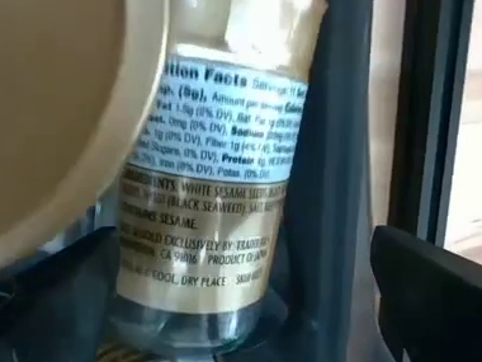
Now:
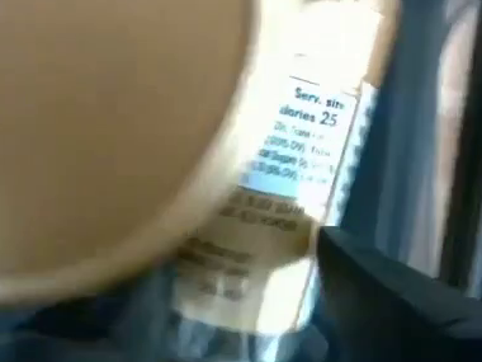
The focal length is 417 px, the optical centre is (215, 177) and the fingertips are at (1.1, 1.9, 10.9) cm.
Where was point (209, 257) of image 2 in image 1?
[159, 246]
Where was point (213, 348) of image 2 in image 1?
[169, 329]
